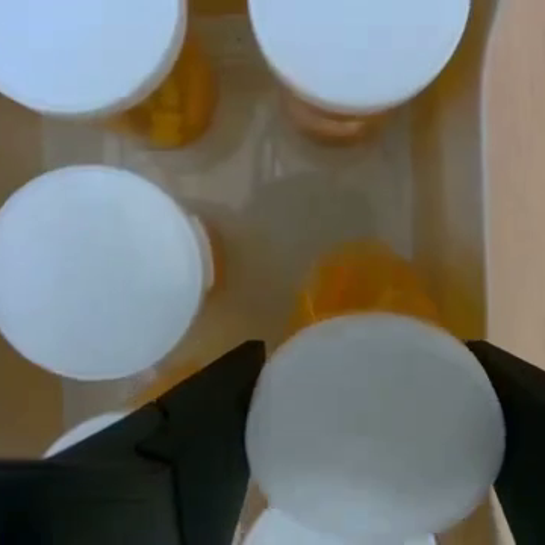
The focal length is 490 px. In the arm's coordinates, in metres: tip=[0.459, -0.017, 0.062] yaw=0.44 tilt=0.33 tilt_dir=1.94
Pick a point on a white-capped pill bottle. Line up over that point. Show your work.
White-capped pill bottle: at (376, 420)
Spot straight below the gripper: (369, 362)
Gap right in the image ~ -0.003 m
Gap up in the image ~ -0.003 m
Image right, in the arm's axes = (cos(yaw), sin(yaw)) = (cos(0.44), sin(0.44)) = (0.905, 0.426)
Image up, in the arm's axes = (-sin(yaw), cos(yaw)) = (-0.426, 0.905)
Move = gap right * image right + gap up * image up = -0.003 * (0.905, 0.426) + (-0.003) * (-0.426, 0.905) = (-0.001, -0.004) m
New position = tip + move = (0.459, -0.017) + (-0.001, -0.004) = (0.458, -0.021) m
Length of the move = sqrt((-0.001)**2 + (-0.004)**2) = 0.004 m
Lined up to begin with (within 0.02 m)? 0.004 < 0.02, so yes
